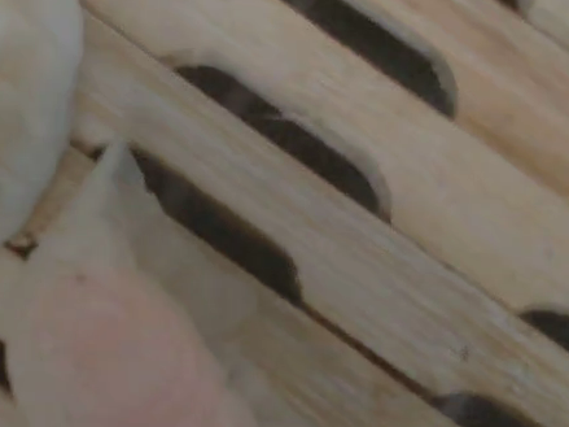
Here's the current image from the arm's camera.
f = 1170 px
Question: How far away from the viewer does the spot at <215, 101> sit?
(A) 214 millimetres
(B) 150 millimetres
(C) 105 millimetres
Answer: B

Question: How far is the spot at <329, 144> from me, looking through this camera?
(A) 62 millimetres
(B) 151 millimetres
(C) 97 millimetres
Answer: B

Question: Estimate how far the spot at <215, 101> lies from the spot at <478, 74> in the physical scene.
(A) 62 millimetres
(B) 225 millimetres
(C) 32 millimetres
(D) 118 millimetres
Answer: C

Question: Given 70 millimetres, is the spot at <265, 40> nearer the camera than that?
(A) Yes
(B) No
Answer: B

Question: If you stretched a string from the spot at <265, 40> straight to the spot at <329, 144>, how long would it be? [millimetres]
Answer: 15 millimetres

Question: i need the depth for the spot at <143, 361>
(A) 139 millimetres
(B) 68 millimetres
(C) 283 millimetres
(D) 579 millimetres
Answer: A

